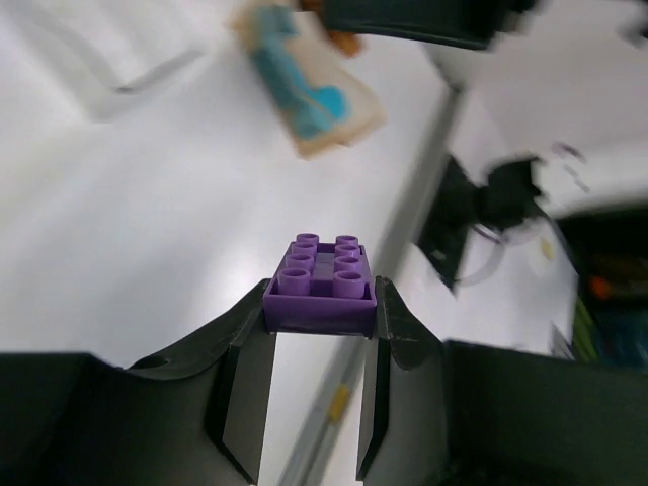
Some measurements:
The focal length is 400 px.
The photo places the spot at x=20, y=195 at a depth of 26 centimeters.
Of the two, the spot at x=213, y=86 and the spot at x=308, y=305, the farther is the spot at x=213, y=86.
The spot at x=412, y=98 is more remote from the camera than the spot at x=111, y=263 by 32 centimeters.
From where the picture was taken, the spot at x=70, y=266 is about 27 centimeters away.
